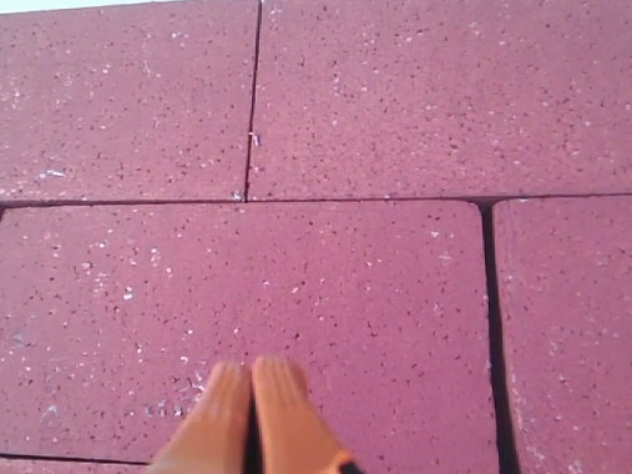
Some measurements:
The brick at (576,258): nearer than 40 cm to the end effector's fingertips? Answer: Yes
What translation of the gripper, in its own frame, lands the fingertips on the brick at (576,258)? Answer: Right: 13.3 cm, down: 2.3 cm, forward: 13.3 cm
